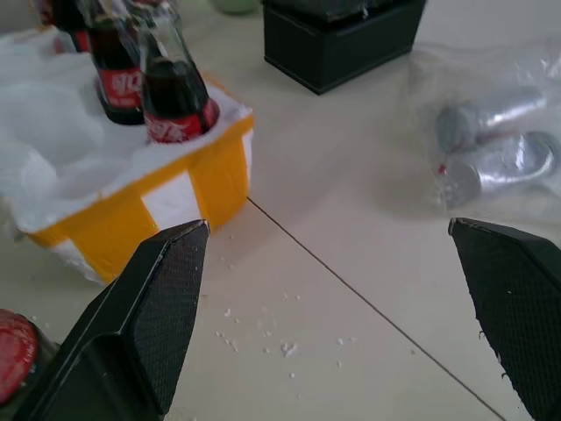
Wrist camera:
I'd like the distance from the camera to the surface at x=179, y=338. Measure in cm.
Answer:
About 7.5 cm.
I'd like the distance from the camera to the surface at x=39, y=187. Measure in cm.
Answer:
About 23.9 cm.
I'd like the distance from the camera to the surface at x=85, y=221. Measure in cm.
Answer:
About 20.9 cm.
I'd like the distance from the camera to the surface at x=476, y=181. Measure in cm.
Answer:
About 30.4 cm.
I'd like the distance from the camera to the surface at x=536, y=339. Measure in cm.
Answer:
About 6.7 cm.
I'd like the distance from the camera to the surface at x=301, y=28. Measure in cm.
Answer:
About 41.5 cm.
